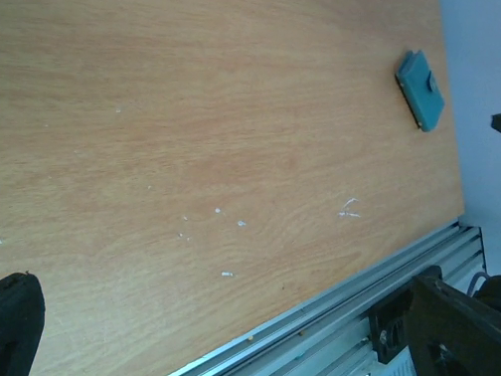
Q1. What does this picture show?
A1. It shows a wood-grain tabletop with a teal wallet-like item near the far edge, a few small white scraps, a metal rail along one side and dark gripper parts at the lower corners.

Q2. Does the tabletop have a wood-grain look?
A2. Yes, the tabletop has a wood-grain look.

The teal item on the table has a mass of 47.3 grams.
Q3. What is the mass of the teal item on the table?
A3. The teal item has a mass of 47.3 grams.

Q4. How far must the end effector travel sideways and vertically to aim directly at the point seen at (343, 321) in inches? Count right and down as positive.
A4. 5.3, 11.2

